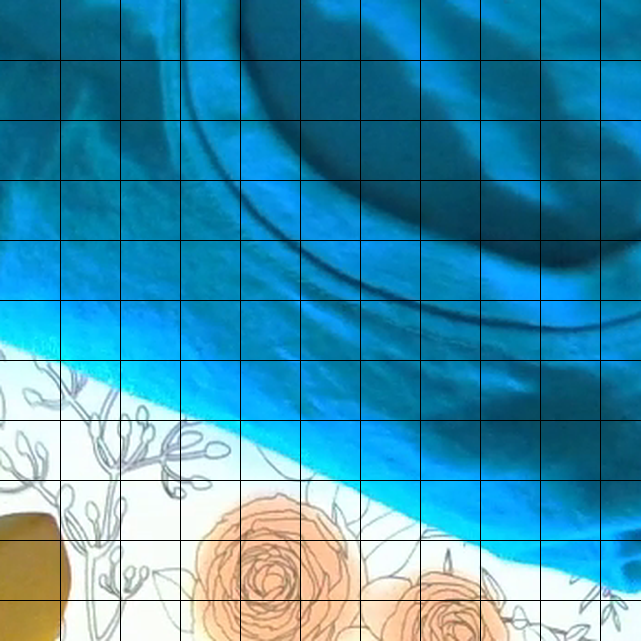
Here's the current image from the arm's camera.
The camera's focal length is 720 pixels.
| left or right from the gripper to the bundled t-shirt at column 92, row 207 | left |
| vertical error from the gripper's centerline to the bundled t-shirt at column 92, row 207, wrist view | up by 21 millimeters |
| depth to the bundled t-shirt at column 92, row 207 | 148 millimeters |
